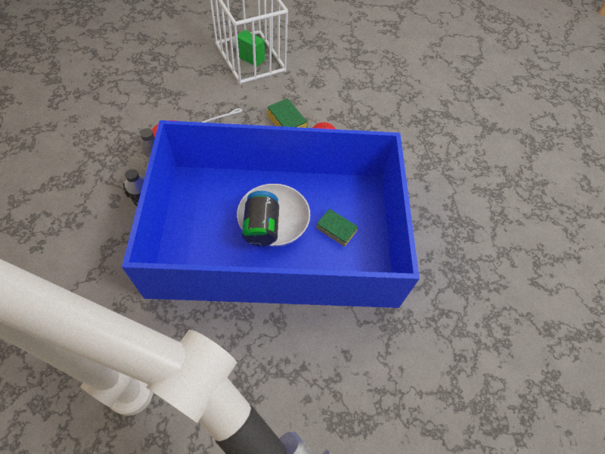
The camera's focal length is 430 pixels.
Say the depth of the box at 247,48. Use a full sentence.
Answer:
Seen from the camera, the box at 247,48 lies at a depth of 1392mm.
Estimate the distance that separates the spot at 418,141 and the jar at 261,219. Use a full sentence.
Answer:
The segment joining the spot at 418,141 and the jar at 261,219 has a length of 602mm.
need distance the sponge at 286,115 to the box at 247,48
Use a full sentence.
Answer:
The distance from the sponge at 286,115 to the box at 247,48 is 304mm.
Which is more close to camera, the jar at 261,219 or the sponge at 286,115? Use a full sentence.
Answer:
The jar at 261,219 and the sponge at 286,115 differ in depth, and the closer of them is the jar.
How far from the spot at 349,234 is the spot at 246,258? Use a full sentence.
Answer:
The Euclidean distance from the spot at 246,258 to the spot at 349,234 measures 267mm.
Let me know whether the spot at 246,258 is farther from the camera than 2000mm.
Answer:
No.
